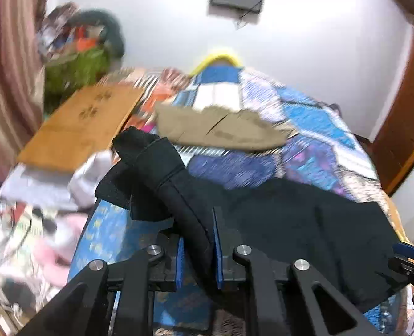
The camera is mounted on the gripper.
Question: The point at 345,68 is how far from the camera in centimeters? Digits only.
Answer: 131.4

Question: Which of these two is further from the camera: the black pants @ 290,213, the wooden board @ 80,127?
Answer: wooden board

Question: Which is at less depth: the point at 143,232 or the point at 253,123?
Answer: point at 143,232

